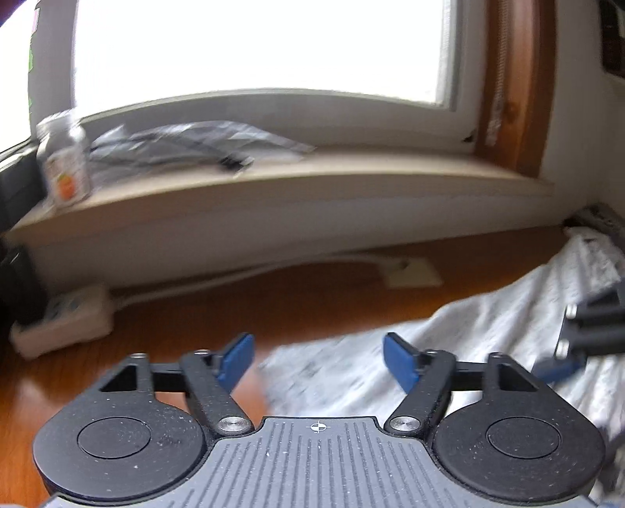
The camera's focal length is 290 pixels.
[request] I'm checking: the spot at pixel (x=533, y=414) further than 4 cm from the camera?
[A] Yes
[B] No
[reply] A
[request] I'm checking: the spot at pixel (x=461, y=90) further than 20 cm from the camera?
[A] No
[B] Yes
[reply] B
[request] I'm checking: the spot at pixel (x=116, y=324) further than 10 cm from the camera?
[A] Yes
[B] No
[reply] A
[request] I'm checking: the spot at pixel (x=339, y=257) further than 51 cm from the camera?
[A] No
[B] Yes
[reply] A
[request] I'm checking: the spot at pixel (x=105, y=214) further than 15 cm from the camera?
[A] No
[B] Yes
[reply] B
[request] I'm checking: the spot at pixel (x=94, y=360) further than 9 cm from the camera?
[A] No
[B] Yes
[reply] B
